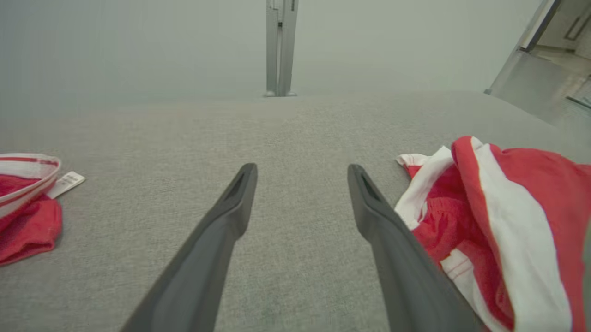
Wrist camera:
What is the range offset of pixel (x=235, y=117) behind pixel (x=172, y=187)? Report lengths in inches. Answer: Around 4.5 inches deeper.
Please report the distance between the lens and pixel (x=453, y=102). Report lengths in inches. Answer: 18.3 inches, roughly.
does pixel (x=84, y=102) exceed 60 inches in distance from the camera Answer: No.
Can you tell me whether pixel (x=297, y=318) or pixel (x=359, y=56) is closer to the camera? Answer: Pixel (x=297, y=318), I think.
